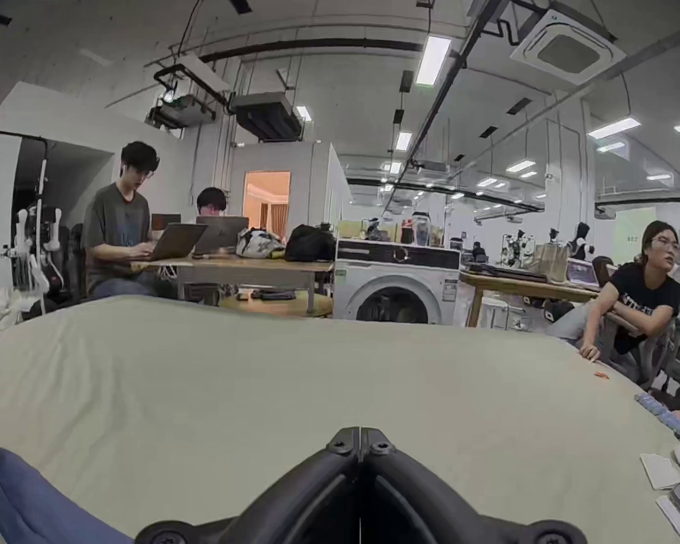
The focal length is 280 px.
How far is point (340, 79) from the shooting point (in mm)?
6121

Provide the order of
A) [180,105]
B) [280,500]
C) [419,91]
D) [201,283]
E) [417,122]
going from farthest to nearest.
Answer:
[417,122], [419,91], [180,105], [201,283], [280,500]

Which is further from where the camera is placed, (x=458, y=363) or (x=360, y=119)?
(x=360, y=119)

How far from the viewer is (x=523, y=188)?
680.8 centimetres

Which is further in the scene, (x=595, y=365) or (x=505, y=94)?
(x=505, y=94)

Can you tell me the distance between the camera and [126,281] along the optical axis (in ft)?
4.078

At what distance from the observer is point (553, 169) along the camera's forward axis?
194.97 inches

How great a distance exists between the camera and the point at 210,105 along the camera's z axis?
194.80 inches

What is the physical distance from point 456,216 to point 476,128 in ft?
10.082

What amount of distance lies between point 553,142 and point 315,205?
5.898 metres

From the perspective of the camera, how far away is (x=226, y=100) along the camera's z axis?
16.004ft

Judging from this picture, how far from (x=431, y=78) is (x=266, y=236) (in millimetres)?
3817

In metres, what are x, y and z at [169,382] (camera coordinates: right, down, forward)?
(-0.327, 0.196, 0.432)

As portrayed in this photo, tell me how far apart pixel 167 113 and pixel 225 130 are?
1.455 m

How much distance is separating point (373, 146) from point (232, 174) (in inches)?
167.91

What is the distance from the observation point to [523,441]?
304 mm

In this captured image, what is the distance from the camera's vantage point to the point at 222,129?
214.49 inches

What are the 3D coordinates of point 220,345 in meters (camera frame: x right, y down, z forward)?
(-0.307, 0.178, 0.651)

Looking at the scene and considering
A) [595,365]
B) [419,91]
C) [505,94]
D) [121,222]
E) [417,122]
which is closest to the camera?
[595,365]

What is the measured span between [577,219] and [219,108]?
27.085 ft

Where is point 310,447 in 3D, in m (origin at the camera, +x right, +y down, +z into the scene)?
(-0.042, 0.228, 0.314)

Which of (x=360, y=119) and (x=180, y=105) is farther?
(x=360, y=119)

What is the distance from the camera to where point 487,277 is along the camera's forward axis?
46.57 inches
